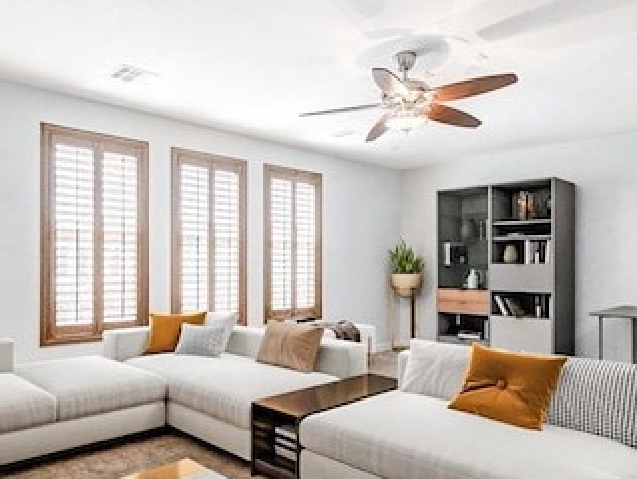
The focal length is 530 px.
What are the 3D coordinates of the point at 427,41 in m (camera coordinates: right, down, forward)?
(0.68, -1.27, 3.61)

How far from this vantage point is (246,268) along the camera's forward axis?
19.9 ft

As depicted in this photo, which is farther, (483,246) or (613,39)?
(483,246)

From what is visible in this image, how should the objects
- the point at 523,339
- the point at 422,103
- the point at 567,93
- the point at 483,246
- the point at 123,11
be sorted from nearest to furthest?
the point at 123,11 < the point at 422,103 < the point at 567,93 < the point at 523,339 < the point at 483,246

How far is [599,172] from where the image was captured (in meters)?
6.43

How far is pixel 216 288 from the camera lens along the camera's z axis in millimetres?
5786

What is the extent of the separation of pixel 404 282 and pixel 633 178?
3.01 metres

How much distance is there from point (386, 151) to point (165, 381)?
4.35m

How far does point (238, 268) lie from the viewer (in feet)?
19.7

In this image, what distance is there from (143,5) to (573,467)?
315 cm

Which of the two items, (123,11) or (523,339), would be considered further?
(523,339)

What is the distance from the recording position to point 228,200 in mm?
5957

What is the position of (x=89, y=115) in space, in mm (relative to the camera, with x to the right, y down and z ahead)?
(-2112, -1114, 4786)

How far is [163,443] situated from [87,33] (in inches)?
111

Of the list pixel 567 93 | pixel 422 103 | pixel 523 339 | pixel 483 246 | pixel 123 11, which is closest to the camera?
pixel 123 11

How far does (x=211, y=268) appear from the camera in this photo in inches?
226

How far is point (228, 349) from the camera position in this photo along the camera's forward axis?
15.7 ft

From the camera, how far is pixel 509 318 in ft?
21.1

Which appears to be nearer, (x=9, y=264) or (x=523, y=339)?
(x=9, y=264)

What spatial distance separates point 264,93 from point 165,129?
130 centimetres

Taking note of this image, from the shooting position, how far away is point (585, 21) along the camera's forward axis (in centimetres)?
340

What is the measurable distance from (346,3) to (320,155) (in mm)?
4000

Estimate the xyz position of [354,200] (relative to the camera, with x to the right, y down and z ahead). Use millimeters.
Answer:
(470, -528, 7604)
